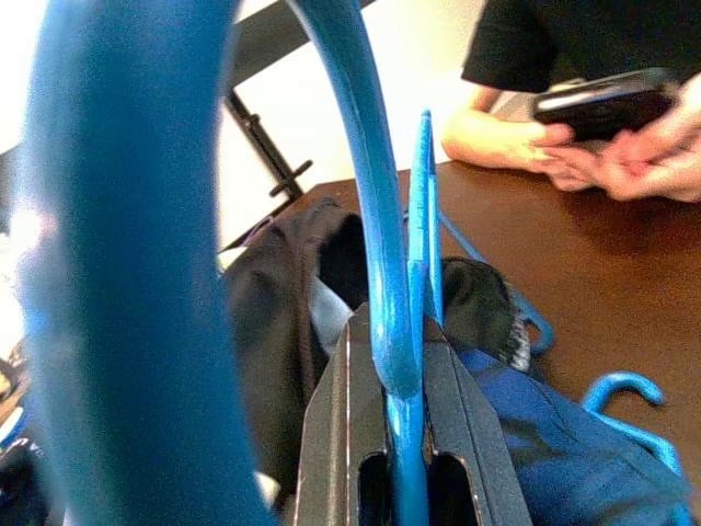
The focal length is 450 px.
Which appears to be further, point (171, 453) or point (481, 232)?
point (481, 232)

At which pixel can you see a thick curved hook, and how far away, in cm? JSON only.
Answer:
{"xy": [121, 274], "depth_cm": 4.1}

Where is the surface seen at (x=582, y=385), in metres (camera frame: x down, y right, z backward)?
(0.072, 0.136, -0.254)

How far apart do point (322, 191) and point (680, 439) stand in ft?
2.73

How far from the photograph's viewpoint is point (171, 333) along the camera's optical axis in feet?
0.15

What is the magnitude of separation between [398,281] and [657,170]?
32.4 centimetres

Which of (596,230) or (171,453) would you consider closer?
(171,453)

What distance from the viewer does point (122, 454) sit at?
0.04m

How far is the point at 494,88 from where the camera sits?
613 mm

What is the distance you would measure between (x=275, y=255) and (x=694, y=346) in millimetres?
227

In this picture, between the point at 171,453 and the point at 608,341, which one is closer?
the point at 171,453

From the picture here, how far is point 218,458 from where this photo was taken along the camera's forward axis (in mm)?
50

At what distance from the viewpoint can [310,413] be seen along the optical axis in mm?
72

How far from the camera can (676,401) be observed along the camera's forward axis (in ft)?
0.71

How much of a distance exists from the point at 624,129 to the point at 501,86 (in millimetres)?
321

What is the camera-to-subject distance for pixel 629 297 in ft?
0.94

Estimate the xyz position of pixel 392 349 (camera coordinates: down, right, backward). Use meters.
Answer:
(0.014, 0.008, -0.069)

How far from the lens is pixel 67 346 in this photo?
0.139 ft
